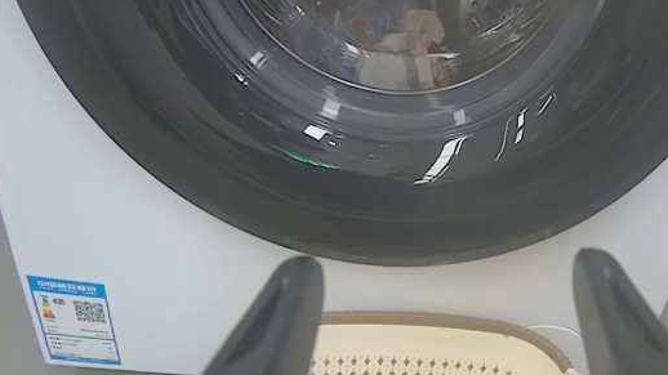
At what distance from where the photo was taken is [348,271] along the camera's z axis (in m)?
0.55

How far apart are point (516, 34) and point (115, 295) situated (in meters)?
0.41

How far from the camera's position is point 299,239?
48.9 cm

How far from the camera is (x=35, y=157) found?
52.0 cm

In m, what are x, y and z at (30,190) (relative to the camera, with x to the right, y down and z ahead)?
(-0.229, 0.002, 0.539)

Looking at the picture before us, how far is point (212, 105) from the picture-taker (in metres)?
0.46

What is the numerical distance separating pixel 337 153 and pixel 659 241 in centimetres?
28.2

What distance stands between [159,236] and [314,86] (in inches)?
7.15

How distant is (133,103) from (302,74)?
116 mm

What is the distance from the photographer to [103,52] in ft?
1.42

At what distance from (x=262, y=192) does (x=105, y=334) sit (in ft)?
0.81

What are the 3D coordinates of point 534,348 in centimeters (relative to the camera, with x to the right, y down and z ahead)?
(17.8, 14.5, 54.2)

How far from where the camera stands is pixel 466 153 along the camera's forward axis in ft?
1.49

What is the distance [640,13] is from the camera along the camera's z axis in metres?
0.37

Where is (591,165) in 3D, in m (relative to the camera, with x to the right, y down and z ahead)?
(0.183, -0.014, 0.424)

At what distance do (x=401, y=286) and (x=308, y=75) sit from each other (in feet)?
0.66

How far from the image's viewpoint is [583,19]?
1.316ft

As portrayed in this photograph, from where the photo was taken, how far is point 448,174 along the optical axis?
1.500 feet
